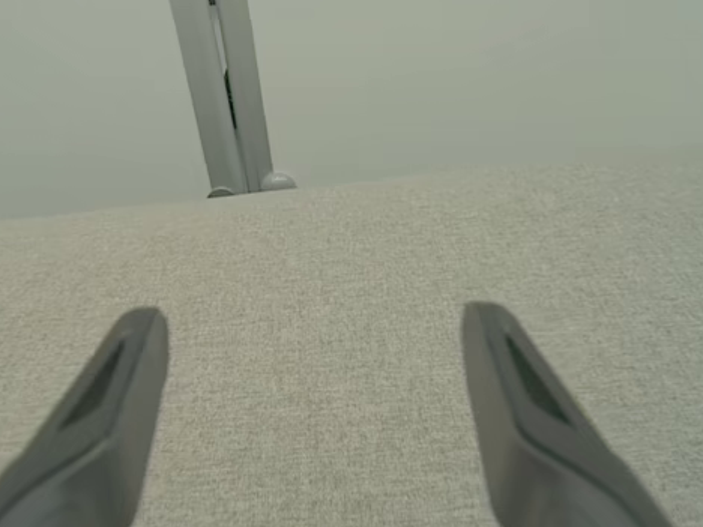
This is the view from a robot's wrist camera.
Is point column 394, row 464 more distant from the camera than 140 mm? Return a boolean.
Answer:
True
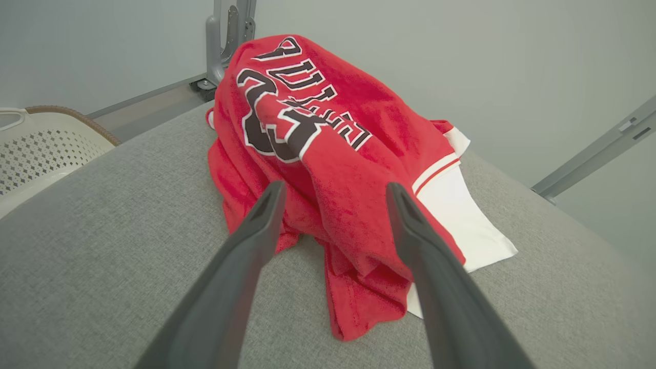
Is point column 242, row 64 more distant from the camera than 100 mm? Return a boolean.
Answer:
True
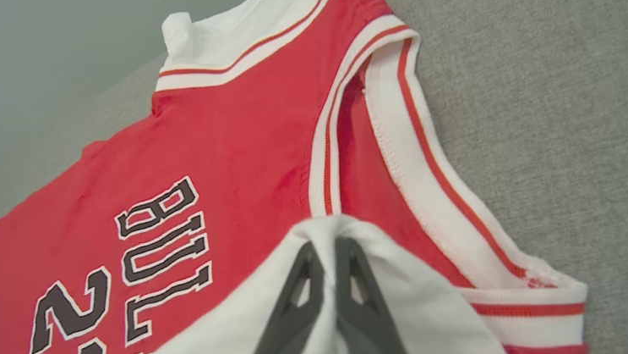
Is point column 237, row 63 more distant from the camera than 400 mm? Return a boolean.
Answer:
False
